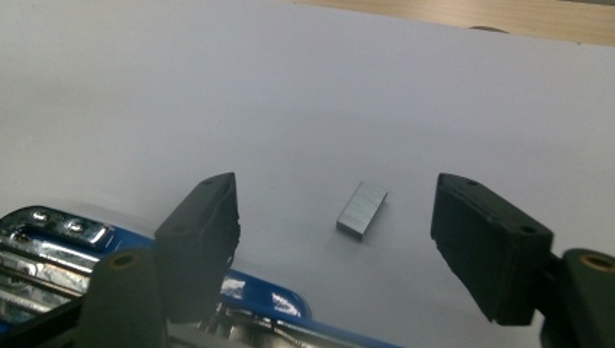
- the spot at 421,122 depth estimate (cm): 17.2
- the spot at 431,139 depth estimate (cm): 16.4
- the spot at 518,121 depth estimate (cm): 17.0
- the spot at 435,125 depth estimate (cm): 17.0
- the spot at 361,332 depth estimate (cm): 11.4
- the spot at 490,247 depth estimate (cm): 7.2
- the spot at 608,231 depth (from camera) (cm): 13.3
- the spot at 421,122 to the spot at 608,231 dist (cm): 9.2
